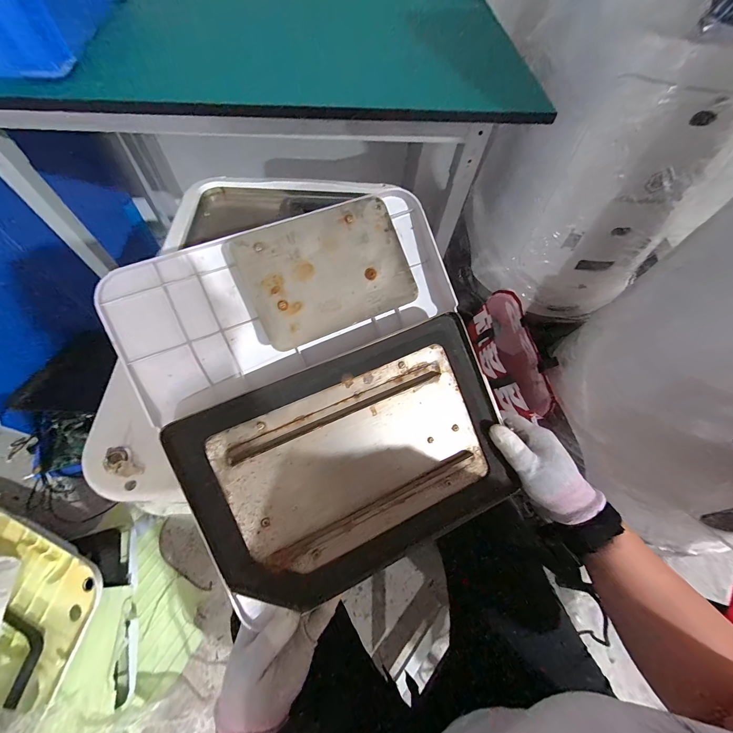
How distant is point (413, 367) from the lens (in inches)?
13.16

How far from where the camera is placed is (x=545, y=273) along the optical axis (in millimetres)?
912

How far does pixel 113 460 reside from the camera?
1.108ft

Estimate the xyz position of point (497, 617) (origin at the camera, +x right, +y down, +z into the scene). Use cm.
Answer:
(19.7, 37.7, 48.1)

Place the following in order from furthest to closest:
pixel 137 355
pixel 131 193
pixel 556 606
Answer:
pixel 131 193, pixel 556 606, pixel 137 355

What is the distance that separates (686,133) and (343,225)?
0.793 m

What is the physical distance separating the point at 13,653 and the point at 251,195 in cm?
103.5

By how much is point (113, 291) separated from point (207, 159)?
1.111 metres

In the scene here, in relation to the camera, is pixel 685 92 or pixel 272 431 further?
pixel 685 92

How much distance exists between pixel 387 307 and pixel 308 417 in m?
0.132

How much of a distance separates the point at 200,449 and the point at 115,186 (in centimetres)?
122.9

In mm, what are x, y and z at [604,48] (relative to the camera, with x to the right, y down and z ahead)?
(437, -583, 588)

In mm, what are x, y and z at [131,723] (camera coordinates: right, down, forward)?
(-474, 720, 647)

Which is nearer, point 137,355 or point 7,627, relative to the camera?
point 137,355

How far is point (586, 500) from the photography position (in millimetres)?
318

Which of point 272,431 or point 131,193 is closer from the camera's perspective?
point 272,431

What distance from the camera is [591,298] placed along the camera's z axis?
926 mm

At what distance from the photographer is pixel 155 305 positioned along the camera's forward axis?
0.943 ft

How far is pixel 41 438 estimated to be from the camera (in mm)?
876

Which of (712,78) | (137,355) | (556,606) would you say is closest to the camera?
(137,355)

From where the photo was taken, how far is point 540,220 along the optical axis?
0.833 m

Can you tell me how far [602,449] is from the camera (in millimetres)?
662

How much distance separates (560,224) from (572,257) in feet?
0.336
